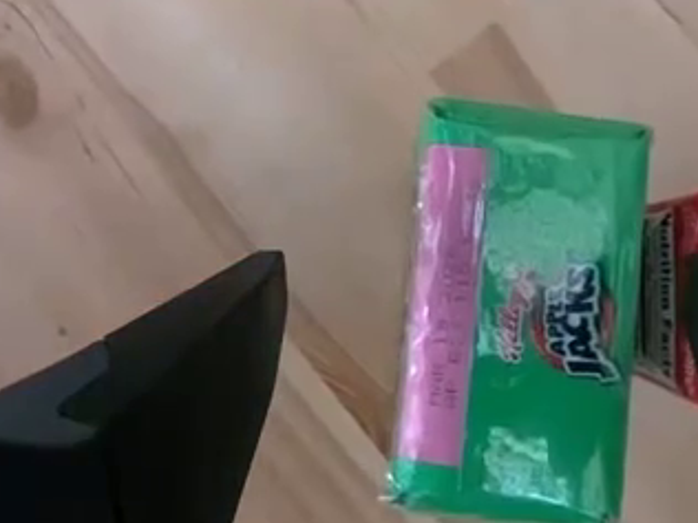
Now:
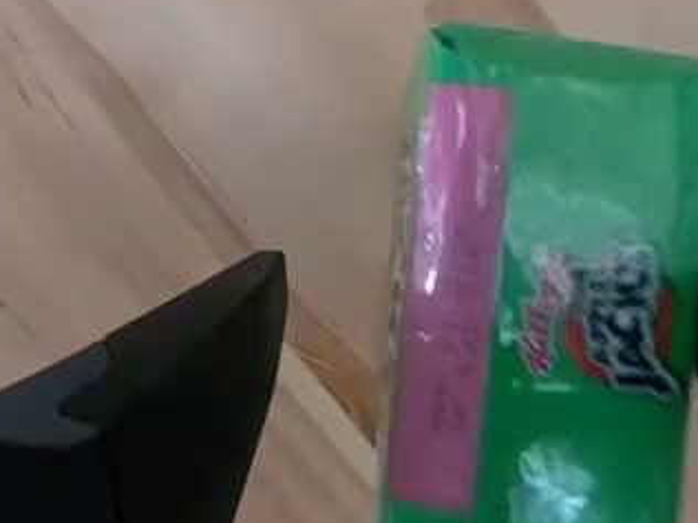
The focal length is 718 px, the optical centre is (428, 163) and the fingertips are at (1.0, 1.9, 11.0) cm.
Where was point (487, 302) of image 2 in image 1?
[471, 307]
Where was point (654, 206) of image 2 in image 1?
[598, 235]
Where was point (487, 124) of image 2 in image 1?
[470, 174]
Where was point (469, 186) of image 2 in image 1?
[457, 220]
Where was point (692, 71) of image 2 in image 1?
[627, 133]
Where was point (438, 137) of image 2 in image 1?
[434, 184]
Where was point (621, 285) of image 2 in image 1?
[572, 294]
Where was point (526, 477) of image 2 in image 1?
[501, 439]
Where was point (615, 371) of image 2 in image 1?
[567, 359]
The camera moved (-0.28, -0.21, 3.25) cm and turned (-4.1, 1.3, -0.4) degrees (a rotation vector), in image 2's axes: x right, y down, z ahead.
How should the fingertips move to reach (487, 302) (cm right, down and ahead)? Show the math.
In image 1: (471, 307)
Lens distortion: small
With the camera's turn undone = (471, 307) rotated by (4.1, -1.3, 0.4) degrees = (453, 254)
Disparity in y = 254 − 302 = -48 px
Pixels from centre = 254 − 163 = 91 px
Depth = (focal length × move down − pixels from centre × move ahead) ÷ disparity = (718 × (-0.21) − 91 × 3.25) ÷ (-48) = (-150.78 − 295.75) ÷ (-48) = -446.53 ÷ (-48) = 9.3 cm
Right of the camera = (x − centre x) × depth ÷ focal length = (487 − 428) × 9.3 ÷ 718 = 0.8 cm
Down from the camera = (y − centre y) × depth ÷ focal length = (302 − 163) × 9.3 ÷ 718 = 1.8 cm
Offset = (right, down, depth) − fingertips = (0.8, 1.8, 9.3) − (1.0, 1.9, 11.0) = (-0.2, -0.1, -1.7) cm
Would the fingertips close on that exact spot? yes
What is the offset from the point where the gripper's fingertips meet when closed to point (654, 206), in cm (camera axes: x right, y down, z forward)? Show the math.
In image 1: (598, 235)
Lens distortion: small
With the camera's turn undone = (598, 235) rotated by (4.1, -1.3, 0.4) degrees = (580, 184)
Disparity in x = 580 − 654 = -74 px
Pixels from centre = 580 − 428 = 152 px
Depth = (focal length × move right − pixels from centre × move ahead) ÷ disparity = (718 × (-0.28) − 152 × 3.25) ÷ (-74) = (-201.04 − 494) ÷ (-74) = -695.04 ÷ (-74) = 9.4 cm
Right of the camera = (x − centre x) × depth ÷ focal length = (654 − 428) × 9.4 ÷ 718 = 3.0 cm
Down from the camera = (y − centre y) × depth ÷ focal length = (206 − 163) × 9.4 ÷ 718 = 0.6 cm
Offset = (right, down, depth) − fingertips = (3.0, 0.6, 9.4) − (1.0, 1.9, 11.0) = (2.0, -1.3, -1.6) cm
Would the fingertips close on that exact spot? maybe
